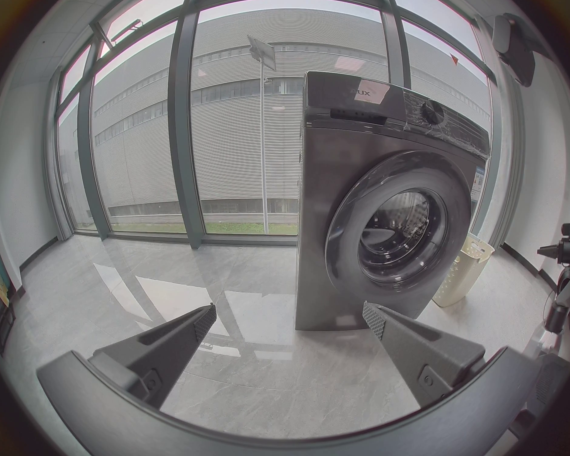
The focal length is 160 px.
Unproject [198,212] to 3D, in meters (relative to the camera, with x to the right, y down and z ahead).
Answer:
(-0.685, -0.122, 1.157)

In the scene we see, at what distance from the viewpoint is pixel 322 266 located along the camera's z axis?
418mm

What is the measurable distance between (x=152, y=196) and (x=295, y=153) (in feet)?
4.146

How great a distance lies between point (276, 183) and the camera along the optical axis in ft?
3.529

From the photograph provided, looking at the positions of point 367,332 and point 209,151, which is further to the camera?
point 209,151

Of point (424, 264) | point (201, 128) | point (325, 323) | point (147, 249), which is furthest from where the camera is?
point (147, 249)

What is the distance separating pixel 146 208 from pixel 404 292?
192.6 cm

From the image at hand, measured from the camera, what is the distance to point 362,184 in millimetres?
310

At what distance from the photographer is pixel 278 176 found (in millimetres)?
1057

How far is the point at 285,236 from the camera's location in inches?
49.08

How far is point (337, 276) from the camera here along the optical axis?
40.7cm

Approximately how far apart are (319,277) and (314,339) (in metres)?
0.339

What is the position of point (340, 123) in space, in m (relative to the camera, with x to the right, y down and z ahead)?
(0.108, -0.204, 0.263)

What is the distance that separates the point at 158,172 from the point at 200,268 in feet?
2.850

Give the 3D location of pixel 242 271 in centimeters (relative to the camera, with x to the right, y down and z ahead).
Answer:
(-26.3, 27.0, 94.4)

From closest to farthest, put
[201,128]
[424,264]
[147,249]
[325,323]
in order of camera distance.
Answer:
[424,264] → [325,323] → [201,128] → [147,249]

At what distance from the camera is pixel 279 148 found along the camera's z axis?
0.969 m

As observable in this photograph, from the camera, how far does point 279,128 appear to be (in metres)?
0.909

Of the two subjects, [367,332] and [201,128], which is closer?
[367,332]

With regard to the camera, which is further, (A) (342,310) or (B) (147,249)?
(B) (147,249)

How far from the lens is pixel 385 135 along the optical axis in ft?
0.858

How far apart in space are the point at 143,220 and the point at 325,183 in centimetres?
174.5

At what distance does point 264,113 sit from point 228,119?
0.243 meters
